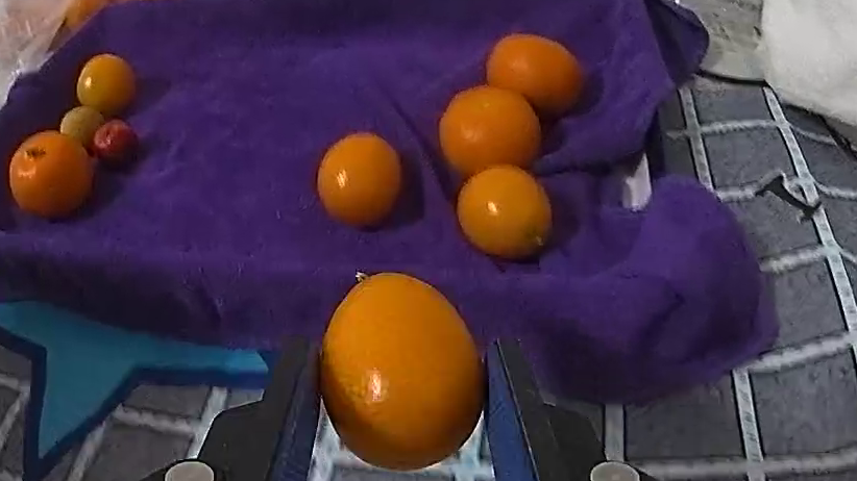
> If the camera wanted to lean toward the purple towel at pixel column 676, row 281, which way would it lean, left or right?
Right.
> To set a cup down as far from the purple towel at pixel column 676, row 281 as possible, which side of the image should it go on, right or left?
Left.
